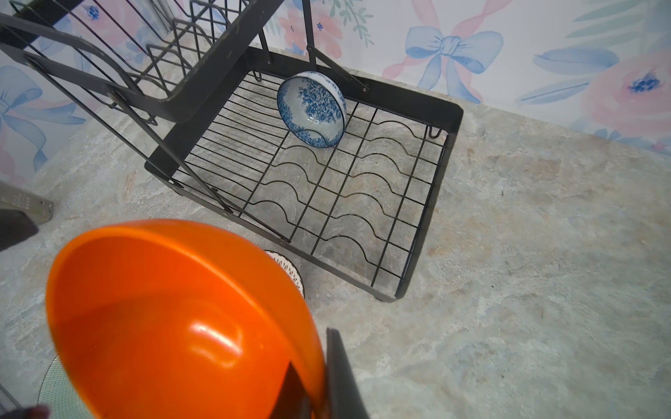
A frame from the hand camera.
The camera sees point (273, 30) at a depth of fifty-one centimetres.
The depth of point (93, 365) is ten centimetres.
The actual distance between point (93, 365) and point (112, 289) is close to three centimetres.
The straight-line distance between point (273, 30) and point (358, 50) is twenty centimetres.
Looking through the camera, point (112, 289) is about ten centimetres away.
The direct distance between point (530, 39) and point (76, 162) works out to eighty centimetres.
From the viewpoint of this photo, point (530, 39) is thirty-three centimetres away.
